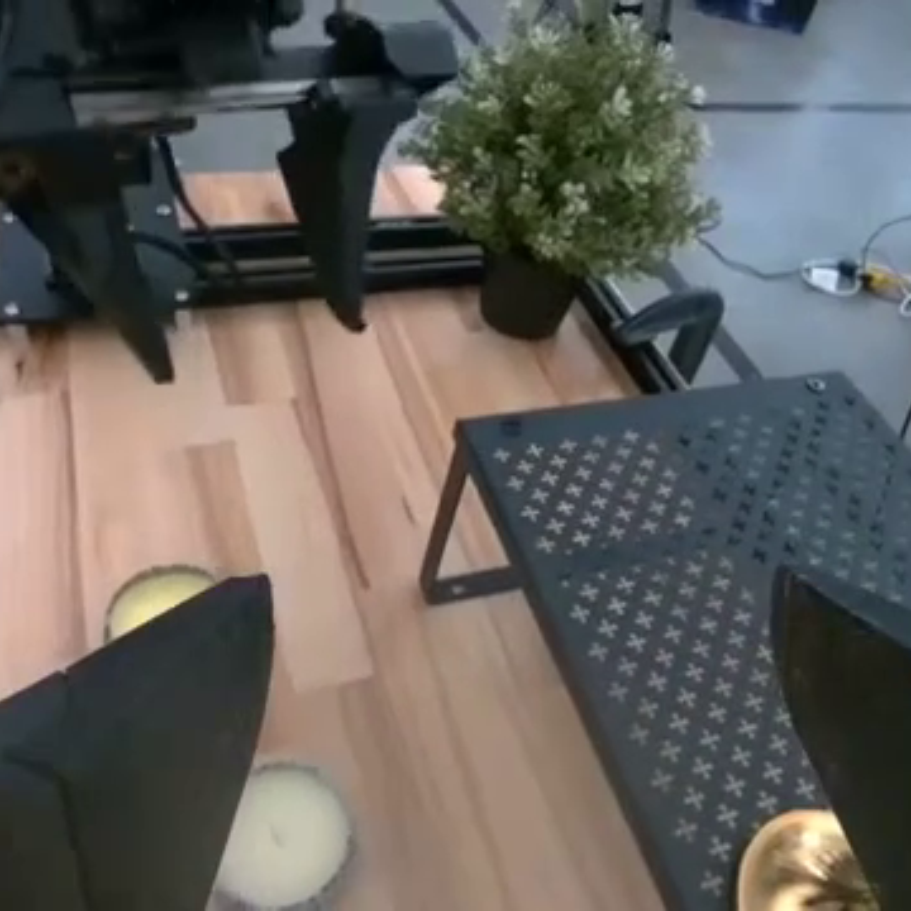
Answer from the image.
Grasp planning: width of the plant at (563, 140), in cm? The physical width of the plant at (563, 140) comes out to 17.2 centimetres.
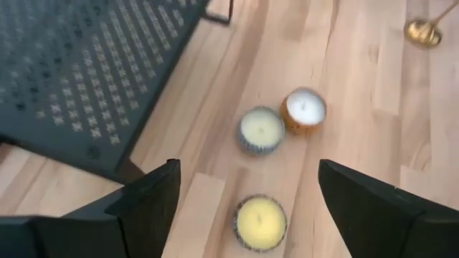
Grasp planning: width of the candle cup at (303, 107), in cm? The physical width of the candle cup at (303, 107) comes out to 6.3 centimetres.
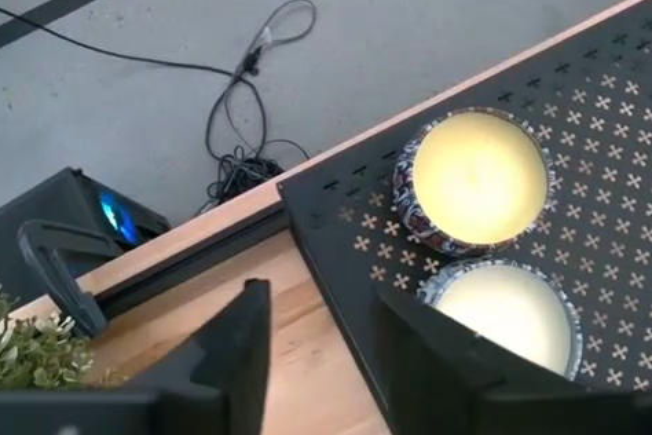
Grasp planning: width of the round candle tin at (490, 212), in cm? The physical width of the round candle tin at (490, 212) comes out to 6.2 centimetres.
